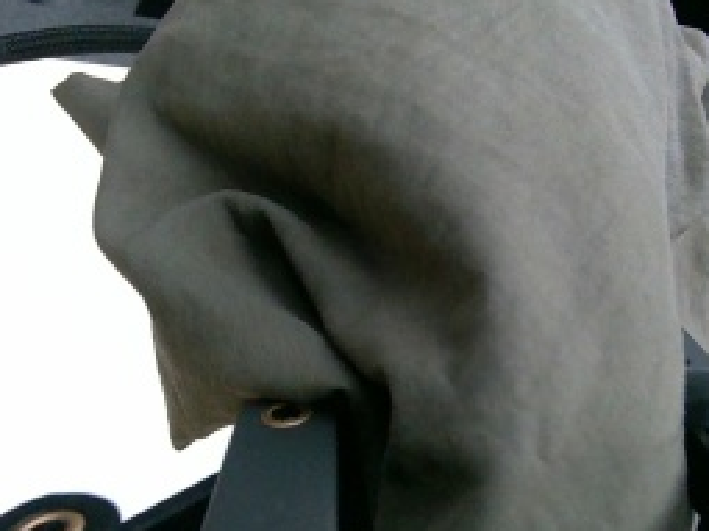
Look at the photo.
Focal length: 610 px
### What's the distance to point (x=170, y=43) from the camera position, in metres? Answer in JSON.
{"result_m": 0.087}

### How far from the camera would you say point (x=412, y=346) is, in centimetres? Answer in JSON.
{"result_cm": 7.2}

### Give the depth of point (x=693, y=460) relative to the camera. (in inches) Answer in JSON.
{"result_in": 2.7}

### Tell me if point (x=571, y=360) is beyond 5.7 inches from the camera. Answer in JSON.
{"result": false}

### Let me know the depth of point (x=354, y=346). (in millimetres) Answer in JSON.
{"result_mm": 76}

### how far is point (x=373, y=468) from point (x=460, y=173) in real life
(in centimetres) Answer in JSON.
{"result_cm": 3.9}

